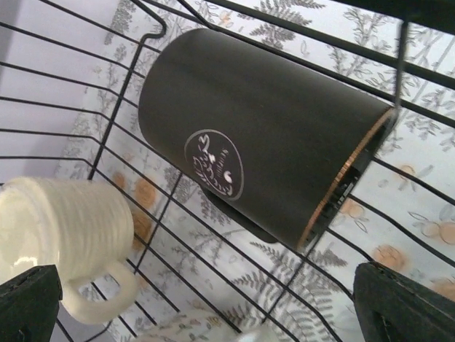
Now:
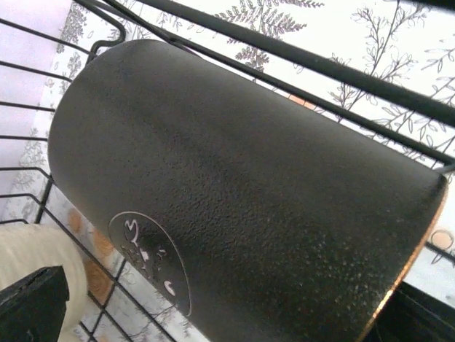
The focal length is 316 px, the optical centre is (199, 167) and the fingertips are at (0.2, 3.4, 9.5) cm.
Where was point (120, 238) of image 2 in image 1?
[194, 151]
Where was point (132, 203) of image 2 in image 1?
[206, 121]
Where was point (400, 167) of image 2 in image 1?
[365, 101]
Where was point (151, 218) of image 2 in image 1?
[218, 132]
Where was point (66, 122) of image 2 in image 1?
[153, 84]
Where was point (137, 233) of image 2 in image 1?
[207, 144]
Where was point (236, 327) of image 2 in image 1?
[271, 189]
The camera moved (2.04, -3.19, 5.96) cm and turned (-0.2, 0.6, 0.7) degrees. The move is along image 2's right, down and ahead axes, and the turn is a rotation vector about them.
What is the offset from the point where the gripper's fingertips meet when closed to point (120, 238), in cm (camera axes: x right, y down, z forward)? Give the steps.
Match in image 1: (194, 151)
Lens distortion: small
Without the rotation = (194, 151) rotated by (0.2, -0.6, -0.7) degrees = (190, 150)
Parallax in y = 150 - 238 = -88 px
Pixels from centre = 150 - 167 = -17 px
Depth = (focal length * move down - pixels from centre * move ahead) / parallax = (316 * (-3.19) - (-17) * 5.96) / (-88) = (-1008.04 - (-101.32)) / (-88) = -906.72 / (-88) = 10.3 cm
Right of the camera = (x - centre x) * depth / focal length = (120 - 199) * 10.3 / 316 = -2.6 cm
Down from the camera = (y - centre y) * depth / focal length = (238 - 167) * 10.3 / 316 = 2.3 cm
Offset = (right, down, depth) - fingertips = (-2.6, 2.3, 10.3) - (0.2, 3.4, 9.5) = (-2.8, -1.1, 0.8) cm
Would closing now pinch that exact spot? maybe
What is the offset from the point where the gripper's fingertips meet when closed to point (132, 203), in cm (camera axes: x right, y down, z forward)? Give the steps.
Match in image 1: (206, 121)
Lens distortion: small
Without the rotation = (206, 121) rotated by (0.2, -0.6, -0.7) degrees = (202, 120)
Parallax in y = 120 - 203 = -83 px
Pixels from centre = 120 - 167 = -47 px
Depth = (focal length * move down - pixels from centre * move ahead) / parallax = (316 * (-3.19) - (-47) * 5.96) / (-83) = (-1008.04 - (-280.12)) / (-83) = -727.92 / (-83) = 8.8 cm
Right of the camera = (x - centre x) * depth / focal length = (132 - 199) * 8.8 / 316 = -1.9 cm
Down from the camera = (y - centre y) * depth / focal length = (203 - 167) * 8.8 / 316 = 1.0 cm
Offset = (right, down, depth) - fingertips = (-1.9, 1.0, 8.8) - (0.2, 3.4, 9.5) = (-2.1, -2.4, -0.7) cm
Would closing now pinch that exact spot? no
